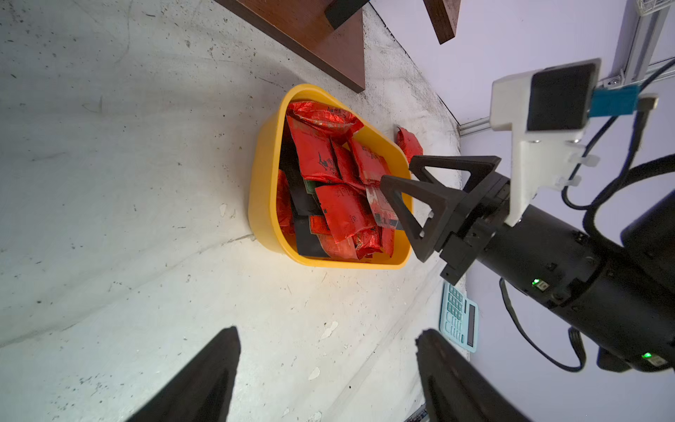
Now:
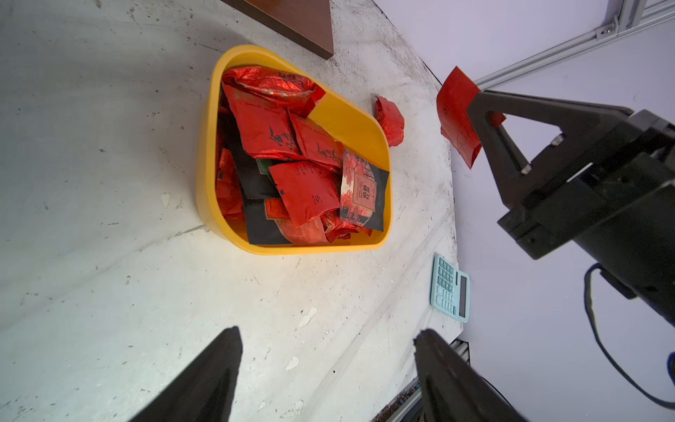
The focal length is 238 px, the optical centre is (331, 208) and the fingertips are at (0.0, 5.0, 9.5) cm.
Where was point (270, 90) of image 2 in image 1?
[320, 122]
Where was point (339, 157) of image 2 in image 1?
[369, 182]
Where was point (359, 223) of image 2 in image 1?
[383, 243]
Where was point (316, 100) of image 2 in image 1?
[354, 131]
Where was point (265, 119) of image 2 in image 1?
[315, 146]
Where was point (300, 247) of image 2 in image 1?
[333, 261]
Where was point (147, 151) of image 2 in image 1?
[212, 166]
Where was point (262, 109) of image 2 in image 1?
[312, 137]
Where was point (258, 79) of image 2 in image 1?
[311, 111]
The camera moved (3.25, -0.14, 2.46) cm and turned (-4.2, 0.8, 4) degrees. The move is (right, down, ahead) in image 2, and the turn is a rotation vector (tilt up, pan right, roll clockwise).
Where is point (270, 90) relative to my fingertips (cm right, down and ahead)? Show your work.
Same point in image 1: (320, 122)
Lens distortion: small
Without the rotation = (320, 122) rotated by (4.2, -0.8, -4) degrees = (310, 103)
Parallax in x = 310 − 270 = 40 px
Pixels from centre = 310 − 331 = -21 px
Depth = (focal length × move right − pixels from centre × move ahead) / parallax = (238 × 3.25 − (-21) × 2.46) / 40 = (773.5 − (-51.66)) / 40 = 825.16 / 40 = 20.6 cm
Right of the camera ≈ -5.3 cm
Down from the camera ≈ -9.5 cm
From the fingertips = (right, down, depth) − fingertips = (-5.3, -9.5, 20.6) − (0.0, 5.0, 9.5) = (-5.3, -14.5, 11.1) cm
Would the fingertips close on that exact spot? no
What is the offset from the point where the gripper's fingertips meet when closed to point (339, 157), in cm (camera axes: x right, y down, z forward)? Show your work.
Same point in image 1: (369, 182)
Lens distortion: small
Without the rotation = (369, 182) rotated by (4.2, -0.8, -4) degrees = (363, 162)
Parallax in x = 363 − 339 = 24 px
Pixels from centre = 363 − 331 = 32 px
Depth = (focal length × move right − pixels from centre × move ahead) / parallax = (238 × 3.25 − 32 × 2.46) / 24 = (773.5 − 78.72) / 24 = 694.78 / 24 = 28.9 cm
Right of the camera ≈ 0.9 cm
Down from the camera ≈ -5.8 cm
From the fingertips = (right, down, depth) − fingertips = (0.9, -5.8, 28.9) − (0.0, 5.0, 9.5) = (0.9, -10.8, 19.4) cm
Would the fingertips close on that exact spot? no
